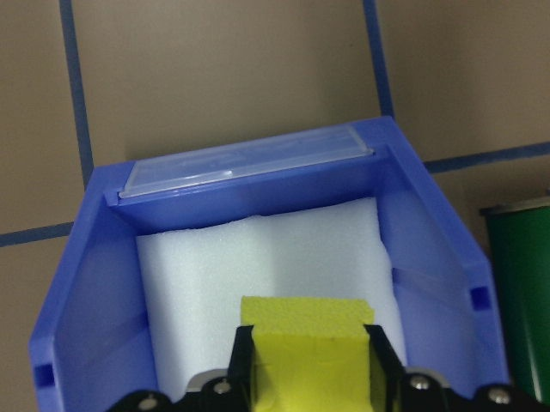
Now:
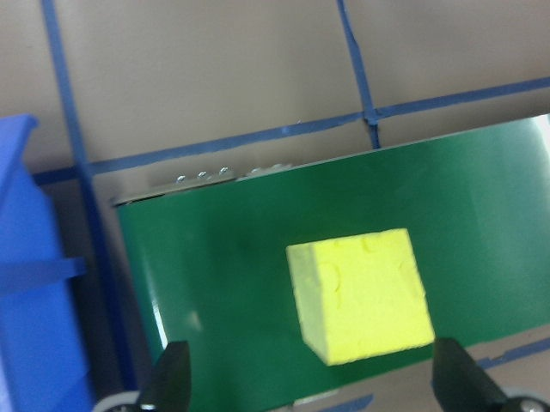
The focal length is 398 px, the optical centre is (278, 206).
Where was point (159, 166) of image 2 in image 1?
[470, 171]
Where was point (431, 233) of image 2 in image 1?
out of view
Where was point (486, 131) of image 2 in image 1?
out of view
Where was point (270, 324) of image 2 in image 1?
out of view
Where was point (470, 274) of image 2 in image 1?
out of view
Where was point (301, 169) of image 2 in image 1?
out of view
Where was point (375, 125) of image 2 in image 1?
out of view
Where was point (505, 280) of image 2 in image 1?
out of view
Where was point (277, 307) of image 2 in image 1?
out of view
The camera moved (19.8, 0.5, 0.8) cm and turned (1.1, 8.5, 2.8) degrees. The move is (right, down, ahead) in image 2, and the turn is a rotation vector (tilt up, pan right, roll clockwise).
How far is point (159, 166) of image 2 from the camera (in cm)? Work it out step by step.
Match in image 1: (470, 171)
Lens distortion: small
Without the rotation = (470, 171) rotated by (-1.1, -8.5, -2.8) degrees = (400, 173)
Disparity in x = 400 − 159 = 241 px
Pixels from centre = 400 − 278 = 122 px
Depth = (focal length × move right − pixels from centre × move ahead) ÷ disparity = (398 × 19.8 − 122 × 0.8) ÷ 241 = (7880.4 − 97.6) ÷ 241 = 7782.8 ÷ 241 = 32.3 cm
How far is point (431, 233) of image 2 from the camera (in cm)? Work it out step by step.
Match in image 1: out of view, so can't triangulate
Depth ≈ 27.3 cm
